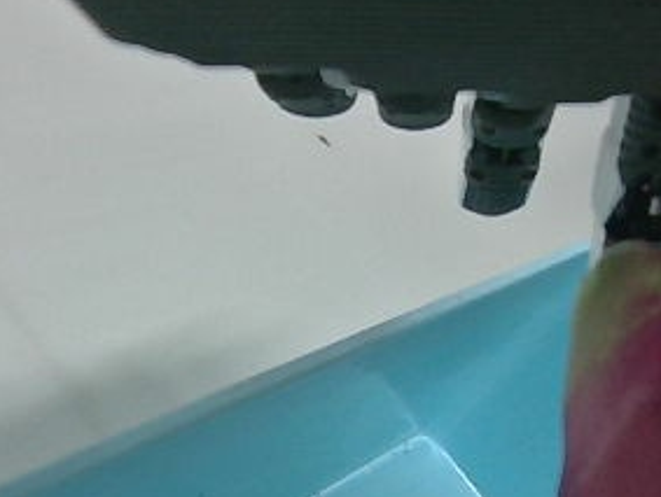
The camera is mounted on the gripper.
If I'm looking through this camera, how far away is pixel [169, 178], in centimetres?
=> Approximately 42.6cm
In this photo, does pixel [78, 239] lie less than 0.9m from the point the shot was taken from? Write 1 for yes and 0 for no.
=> 1
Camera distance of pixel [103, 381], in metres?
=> Approximately 0.337m
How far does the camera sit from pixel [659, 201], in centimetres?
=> Approximately 18.1cm
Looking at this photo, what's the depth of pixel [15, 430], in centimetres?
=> Approximately 30.7cm
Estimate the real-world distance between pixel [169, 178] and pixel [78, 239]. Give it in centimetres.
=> Approximately 6.1cm
